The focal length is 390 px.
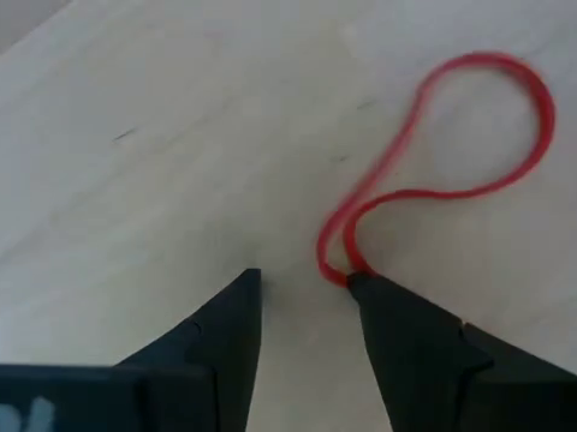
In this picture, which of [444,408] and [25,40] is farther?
[25,40]

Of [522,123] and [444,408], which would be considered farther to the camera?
[522,123]

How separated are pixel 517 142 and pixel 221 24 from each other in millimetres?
76

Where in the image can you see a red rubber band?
(441, 157)

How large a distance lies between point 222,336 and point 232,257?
33 mm

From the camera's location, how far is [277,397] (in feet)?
0.335

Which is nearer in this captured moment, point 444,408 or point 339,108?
point 444,408

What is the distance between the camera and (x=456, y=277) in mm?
98

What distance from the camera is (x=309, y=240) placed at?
0.098 m

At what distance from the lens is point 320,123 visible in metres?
0.095

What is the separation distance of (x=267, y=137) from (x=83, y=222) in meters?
0.053

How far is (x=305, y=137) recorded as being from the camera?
9.5cm

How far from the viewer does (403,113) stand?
0.310 feet

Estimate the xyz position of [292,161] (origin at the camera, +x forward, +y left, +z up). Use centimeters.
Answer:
(9.6, -0.1, 1.3)

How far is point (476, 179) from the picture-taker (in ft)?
0.315

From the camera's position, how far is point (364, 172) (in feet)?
0.315

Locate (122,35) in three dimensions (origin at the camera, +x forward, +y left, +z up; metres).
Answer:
(0.094, 0.041, 0.045)

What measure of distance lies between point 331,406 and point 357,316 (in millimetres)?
25
